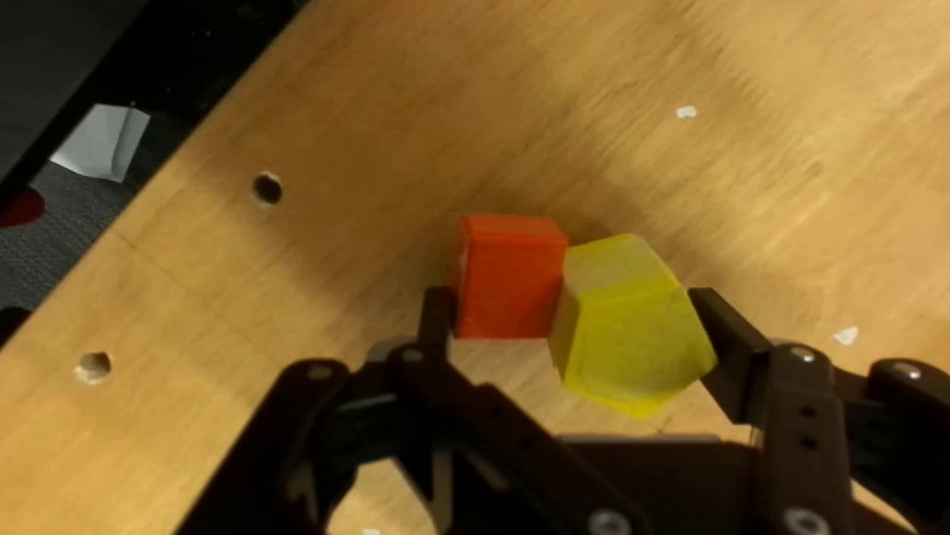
the yellow block located at <631, 328> depth from viewpoint (meters) ... 0.14
width across the red block located at <511, 285> (meters) ... 0.03
depth to the red block located at <511, 285> (meters) ... 0.15
